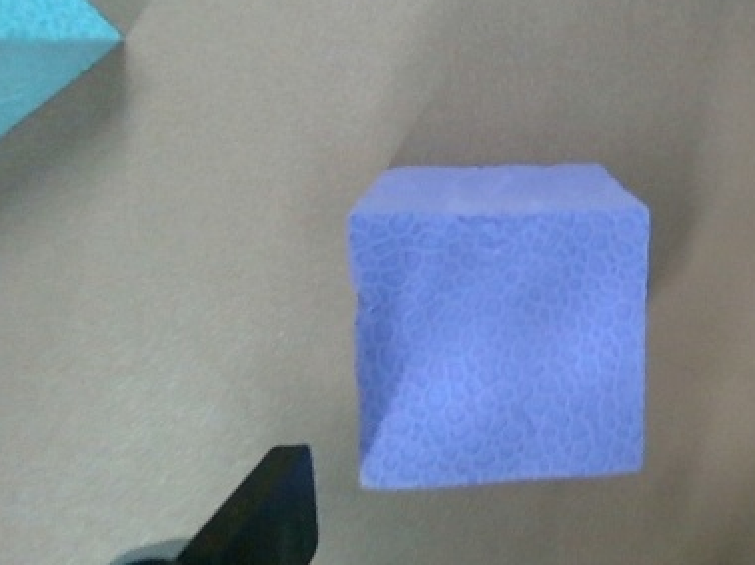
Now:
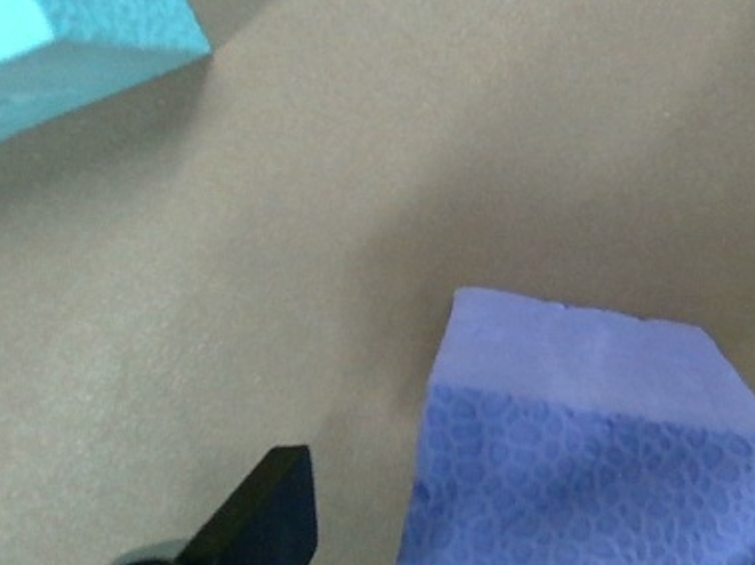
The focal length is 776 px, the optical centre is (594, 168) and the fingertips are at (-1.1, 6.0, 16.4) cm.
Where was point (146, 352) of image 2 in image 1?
[150, 300]
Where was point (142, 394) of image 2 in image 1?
[158, 335]
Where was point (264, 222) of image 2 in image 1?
[214, 168]
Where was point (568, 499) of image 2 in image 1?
[476, 285]
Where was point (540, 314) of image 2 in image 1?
[455, 174]
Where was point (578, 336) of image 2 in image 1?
[484, 180]
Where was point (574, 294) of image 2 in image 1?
[487, 159]
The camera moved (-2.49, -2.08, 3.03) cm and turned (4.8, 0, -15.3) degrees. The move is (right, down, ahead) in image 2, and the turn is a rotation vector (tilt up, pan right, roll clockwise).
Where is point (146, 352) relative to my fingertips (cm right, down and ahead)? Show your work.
Match in image 1: (150, 300)
Lens distortion: small
Without the rotation = (150, 300) rotated by (-4.8, 0, 15.3) degrees = (117, 243)
Parallax in y = 243 - 352 = -109 px
Pixels from centre = 243 - 168 = 75 px
Depth = (focal length · move down - pixels from centre · move ahead) / parallax = (776 · (-2.08) - 75 · 3.03) / (-109) = (-1614.08 - 227.25) / (-109) = -1841.33 / (-109) = 16.9 cm
Right of the camera = (x - centre x) · depth / focal length = (146 - 594) · 16.9 / 776 = -9.8 cm
Down from the camera = (y - centre y) · depth / focal length = (352 - 168) · 16.9 / 776 = 4.0 cm
From the fingertips = (right, down, depth) - fingertips = (-9.8, 4.0, 16.9) - (-1.1, 6.0, 16.4) = (-8.7, -2.0, 0.5) cm
Would closing now pinch that exact spot? no
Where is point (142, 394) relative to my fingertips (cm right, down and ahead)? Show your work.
Match in image 1: (158, 335)
Lens distortion: small
Without the rotation = (158, 335) rotated by (-4.8, 0, 15.3) degrees = (114, 279)
Parallax in y = 279 - 394 = -115 px
Pixels from centre = 279 - 168 = 111 px
Depth = (focal length · move down - pixels from centre · move ahead) / parallax = (776 · (-2.08) - 111 · 3.03) / (-115) = (-1614.08 - 336.33) / (-115) = -1950.41 / (-115) = 17.0 cm
Right of the camera = (x - centre x) · depth / focal length = (142 - 594) · 17.0 / 776 = -9.9 cm
Down from the camera = (y - centre y) · depth / focal length = (394 - 168) · 17.0 / 776 = 5.0 cm
From the fingertips = (right, down, depth) - fingertips = (-9.9, 5.0, 17.0) - (-1.1, 6.0, 16.4) = (-8.8, -1.0, 0.6) cm
Would closing now pinch that exact spot? no
